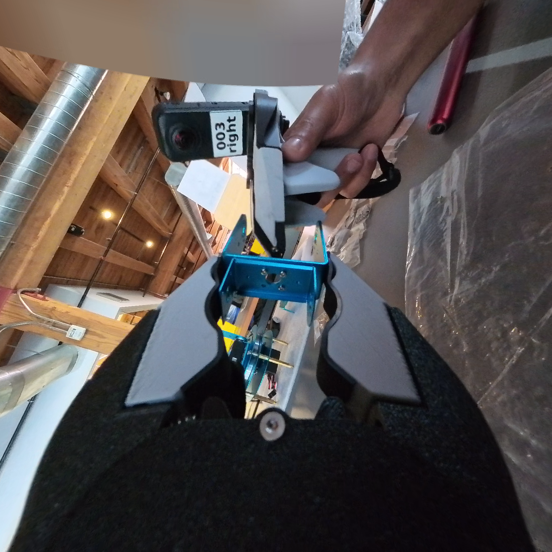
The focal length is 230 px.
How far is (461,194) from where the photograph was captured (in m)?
0.184

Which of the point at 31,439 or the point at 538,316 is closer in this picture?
the point at 538,316

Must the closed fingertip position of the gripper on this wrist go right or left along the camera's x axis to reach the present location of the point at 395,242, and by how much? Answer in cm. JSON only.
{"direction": "right", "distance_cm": 12.5}

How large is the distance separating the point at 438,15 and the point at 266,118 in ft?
0.541

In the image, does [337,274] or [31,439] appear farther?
[31,439]

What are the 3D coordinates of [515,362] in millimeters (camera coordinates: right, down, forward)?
(117, 43, 114)

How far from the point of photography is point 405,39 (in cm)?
18.5

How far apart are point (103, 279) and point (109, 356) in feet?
19.569

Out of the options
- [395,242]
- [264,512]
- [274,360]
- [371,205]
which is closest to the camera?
[264,512]

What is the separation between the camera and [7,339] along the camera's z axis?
2.369 m

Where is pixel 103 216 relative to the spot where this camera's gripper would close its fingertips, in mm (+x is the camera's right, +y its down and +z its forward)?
(-3083, -1049, 3976)

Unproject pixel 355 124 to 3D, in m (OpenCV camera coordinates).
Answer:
(0.068, -0.130, 0.199)

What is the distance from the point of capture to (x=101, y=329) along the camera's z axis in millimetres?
2326

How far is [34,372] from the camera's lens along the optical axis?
251.7cm

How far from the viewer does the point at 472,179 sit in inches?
7.05

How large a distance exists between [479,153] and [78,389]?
4.929 m

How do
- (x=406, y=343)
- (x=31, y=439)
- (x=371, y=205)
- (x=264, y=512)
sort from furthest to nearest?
(x=31, y=439), (x=371, y=205), (x=406, y=343), (x=264, y=512)

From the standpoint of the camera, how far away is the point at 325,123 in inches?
7.13

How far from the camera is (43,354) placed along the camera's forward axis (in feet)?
9.222

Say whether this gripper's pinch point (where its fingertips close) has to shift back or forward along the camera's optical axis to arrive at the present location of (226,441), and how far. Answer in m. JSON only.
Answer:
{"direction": "back", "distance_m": 0.104}

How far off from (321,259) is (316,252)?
0.017m

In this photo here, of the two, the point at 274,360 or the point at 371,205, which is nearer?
the point at 371,205

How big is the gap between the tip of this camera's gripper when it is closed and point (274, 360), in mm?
256

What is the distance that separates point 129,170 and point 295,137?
5.377m

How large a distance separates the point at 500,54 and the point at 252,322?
4.375ft

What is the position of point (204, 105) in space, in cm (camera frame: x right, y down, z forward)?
(-6.3, -15.0, 20.5)

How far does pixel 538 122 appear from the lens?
14.7cm
